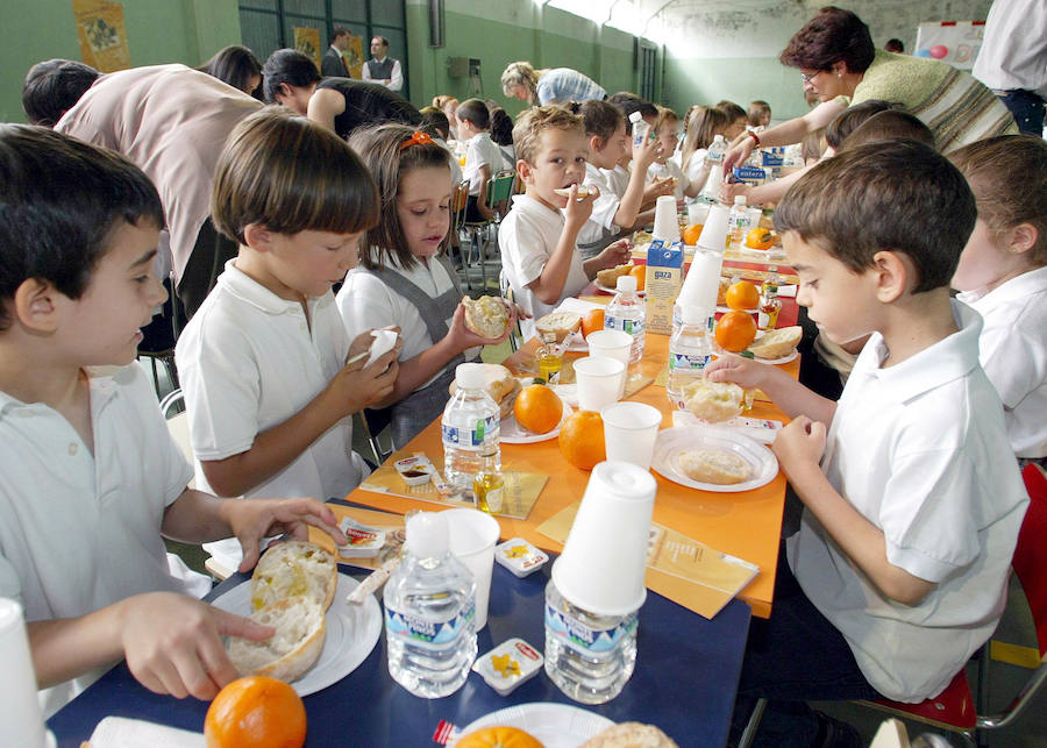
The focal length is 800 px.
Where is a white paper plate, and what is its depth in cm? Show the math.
Location: (340, 633)
Edges: (214, 602), (374, 646)
Size in the image = √((374 - 214)² + (646 - 602)²) = 166 px
True size ≈ 15.1 cm
Distance from the camera = focal length · true size / size in the image = 800 · 15.1 / 166 = 72.8 cm
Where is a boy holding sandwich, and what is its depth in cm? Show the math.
Location: (549, 215)
Edges: (531, 336), (552, 106)
Size in the image = √((552 - 531)² + (336 - 106)²) = 231 px
True size ≈ 58.3 cm
Distance from the camera = focal length · true size / size in the image = 800 · 58.3 / 231 = 201.9 cm
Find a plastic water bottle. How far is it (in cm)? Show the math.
Location: (429, 612)
Edges: (427, 512), (432, 698)
Size in the image = √((432 - 427)² + (698 - 512)²) = 186 px
True size ≈ 15.5 cm
Distance from the camera = focal length · true size / size in the image = 800 · 15.5 / 186 = 66.7 cm
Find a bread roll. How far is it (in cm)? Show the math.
Location: (284, 642)
Edges: (239, 671), (322, 611)
Size in the image = √((322 - 239)² + (671 - 611)²) = 102 px
True size ≈ 9.0 cm
Distance from the camera = focal length · true size / size in the image = 800 · 9.0 / 102 = 70.6 cm
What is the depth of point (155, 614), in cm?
66.9
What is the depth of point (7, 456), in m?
0.795
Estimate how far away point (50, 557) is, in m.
0.833
